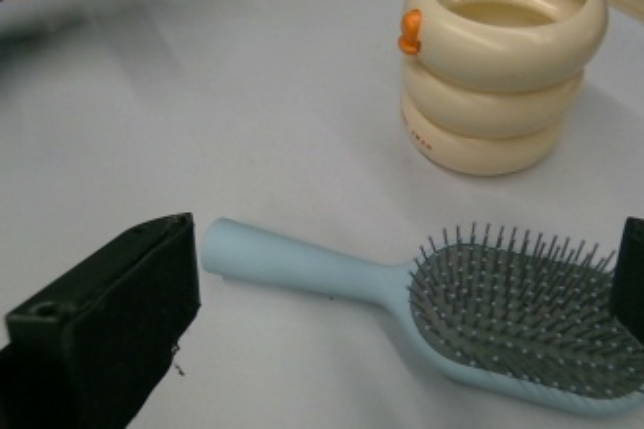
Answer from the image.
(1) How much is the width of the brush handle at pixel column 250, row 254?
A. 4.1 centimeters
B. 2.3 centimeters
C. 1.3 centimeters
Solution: B
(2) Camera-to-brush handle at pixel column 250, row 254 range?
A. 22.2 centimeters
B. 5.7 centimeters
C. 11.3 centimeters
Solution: A
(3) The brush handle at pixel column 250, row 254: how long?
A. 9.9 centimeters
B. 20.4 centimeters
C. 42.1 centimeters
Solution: A
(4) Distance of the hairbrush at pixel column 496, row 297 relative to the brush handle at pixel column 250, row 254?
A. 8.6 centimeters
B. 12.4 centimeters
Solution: B
